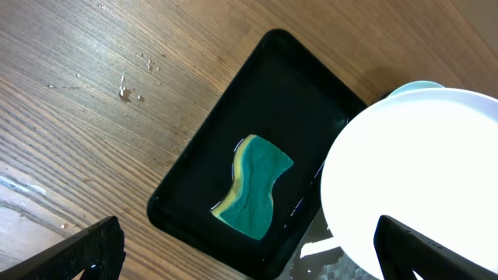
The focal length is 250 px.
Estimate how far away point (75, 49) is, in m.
0.273
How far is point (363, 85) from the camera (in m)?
0.387
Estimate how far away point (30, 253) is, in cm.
26.7
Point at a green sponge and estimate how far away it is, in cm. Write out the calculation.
Position in the image: (253, 187)
Opposite edges: (235, 229), (270, 142)
Apparent size = √((270 - 235)² + (229 - 142)²) = 94 px
True size ≈ 11.9 cm
Distance from the camera = focal length × true size / apparent size = 250 × 11.9 / 94 = 31.6 cm
